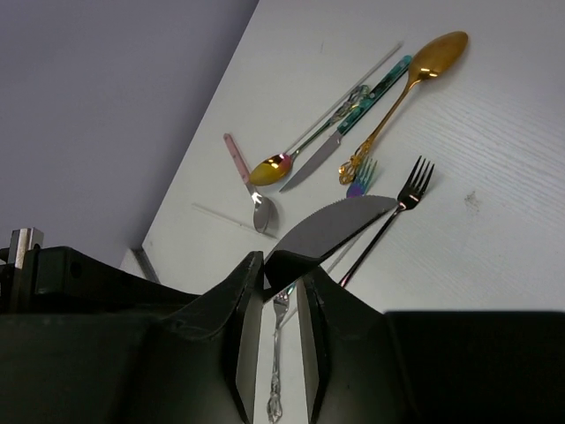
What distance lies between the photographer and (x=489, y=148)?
1.075 feet

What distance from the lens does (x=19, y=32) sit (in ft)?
1.55

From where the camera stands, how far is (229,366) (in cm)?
5.9

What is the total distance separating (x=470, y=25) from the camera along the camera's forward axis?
1.157 feet

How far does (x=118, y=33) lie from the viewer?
0.54 metres

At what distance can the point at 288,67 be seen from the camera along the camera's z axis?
0.52 meters

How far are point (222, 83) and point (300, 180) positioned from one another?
0.922 ft

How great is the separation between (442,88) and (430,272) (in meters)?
0.19

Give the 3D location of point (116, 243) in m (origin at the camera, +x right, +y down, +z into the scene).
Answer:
(-0.356, 0.071, 0.754)

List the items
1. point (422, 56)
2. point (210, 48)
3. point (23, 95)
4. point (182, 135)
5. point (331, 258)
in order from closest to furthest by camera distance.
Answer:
point (422, 56), point (331, 258), point (23, 95), point (210, 48), point (182, 135)

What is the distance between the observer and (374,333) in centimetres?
3.5

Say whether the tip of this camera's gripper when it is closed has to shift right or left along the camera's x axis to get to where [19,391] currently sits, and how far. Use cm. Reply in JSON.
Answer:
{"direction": "left", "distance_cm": 2.2}

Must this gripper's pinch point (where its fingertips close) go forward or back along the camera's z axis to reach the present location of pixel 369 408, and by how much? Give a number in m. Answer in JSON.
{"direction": "back", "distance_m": 0.111}

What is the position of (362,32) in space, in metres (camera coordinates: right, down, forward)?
(0.106, -0.228, 0.441)

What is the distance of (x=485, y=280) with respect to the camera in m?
0.32

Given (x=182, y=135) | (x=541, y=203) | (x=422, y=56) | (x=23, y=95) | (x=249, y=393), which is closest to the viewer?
(x=249, y=393)

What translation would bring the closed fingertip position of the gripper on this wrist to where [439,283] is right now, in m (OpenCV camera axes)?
(0.158, 0.052, 0.193)

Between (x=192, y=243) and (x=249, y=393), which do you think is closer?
(x=249, y=393)

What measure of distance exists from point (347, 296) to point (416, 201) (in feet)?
1.00

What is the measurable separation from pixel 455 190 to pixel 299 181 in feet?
0.66

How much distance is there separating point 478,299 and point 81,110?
24.49 inches

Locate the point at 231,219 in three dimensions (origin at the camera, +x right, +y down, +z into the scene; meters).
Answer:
(-0.077, 0.015, 0.566)

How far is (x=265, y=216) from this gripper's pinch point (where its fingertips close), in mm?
342

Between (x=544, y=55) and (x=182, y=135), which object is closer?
(x=544, y=55)

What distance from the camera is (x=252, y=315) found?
9.3cm

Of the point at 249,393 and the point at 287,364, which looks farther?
the point at 287,364

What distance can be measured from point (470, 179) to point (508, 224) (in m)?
0.05
